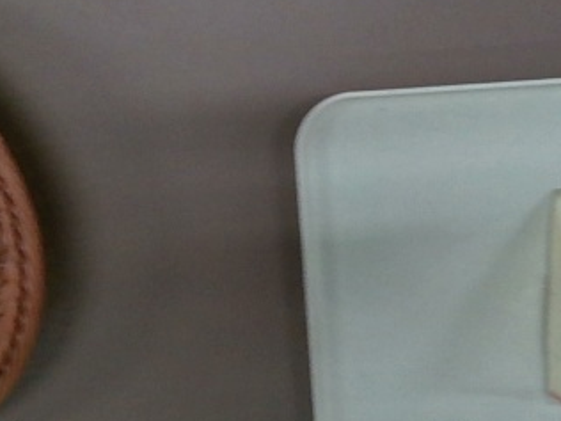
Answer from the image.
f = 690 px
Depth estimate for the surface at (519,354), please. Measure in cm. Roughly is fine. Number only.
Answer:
45
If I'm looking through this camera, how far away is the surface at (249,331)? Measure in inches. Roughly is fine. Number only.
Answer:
18
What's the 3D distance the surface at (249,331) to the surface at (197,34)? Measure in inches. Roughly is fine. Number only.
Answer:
8
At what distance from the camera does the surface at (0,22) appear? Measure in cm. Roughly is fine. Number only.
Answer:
40
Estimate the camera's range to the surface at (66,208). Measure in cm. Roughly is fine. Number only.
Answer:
43
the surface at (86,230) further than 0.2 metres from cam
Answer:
Yep
